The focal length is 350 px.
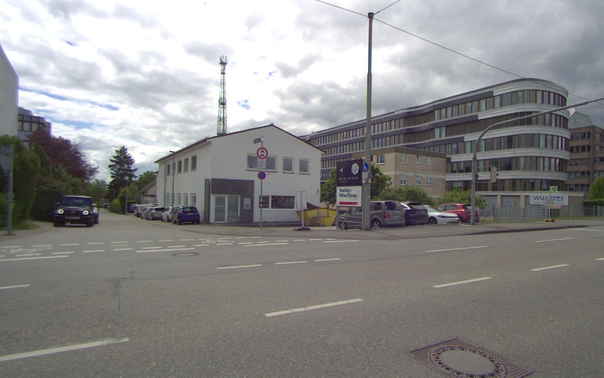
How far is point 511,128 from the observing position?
182ft

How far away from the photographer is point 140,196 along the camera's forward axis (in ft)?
245

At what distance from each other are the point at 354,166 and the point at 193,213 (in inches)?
616

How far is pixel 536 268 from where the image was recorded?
6.93 metres

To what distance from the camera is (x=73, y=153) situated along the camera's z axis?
126ft

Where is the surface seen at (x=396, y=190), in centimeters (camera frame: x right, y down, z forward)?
(921, 17, 3354)

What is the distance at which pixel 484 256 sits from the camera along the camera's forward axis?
8.68 meters

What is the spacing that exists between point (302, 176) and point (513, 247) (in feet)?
78.2

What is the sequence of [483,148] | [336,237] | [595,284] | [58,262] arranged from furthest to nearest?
1. [483,148]
2. [336,237]
3. [58,262]
4. [595,284]

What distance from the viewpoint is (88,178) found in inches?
1516

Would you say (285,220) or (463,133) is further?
(463,133)

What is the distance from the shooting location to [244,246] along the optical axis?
412 inches

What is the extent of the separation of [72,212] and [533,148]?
199ft

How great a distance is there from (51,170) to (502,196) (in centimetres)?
4803

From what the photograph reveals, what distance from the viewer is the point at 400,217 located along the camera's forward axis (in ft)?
59.1

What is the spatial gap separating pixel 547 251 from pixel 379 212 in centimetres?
894

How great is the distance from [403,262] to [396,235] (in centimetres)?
674

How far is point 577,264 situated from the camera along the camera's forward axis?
7.34 m

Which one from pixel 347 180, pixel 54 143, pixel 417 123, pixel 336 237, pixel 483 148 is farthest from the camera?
pixel 417 123

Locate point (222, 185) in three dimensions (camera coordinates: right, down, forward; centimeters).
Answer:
(-651, -29, 2905)

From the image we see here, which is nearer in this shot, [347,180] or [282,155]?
[347,180]

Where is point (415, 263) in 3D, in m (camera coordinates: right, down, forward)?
(2.61, 1.65, 7.84)

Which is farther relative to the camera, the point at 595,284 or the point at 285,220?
the point at 285,220
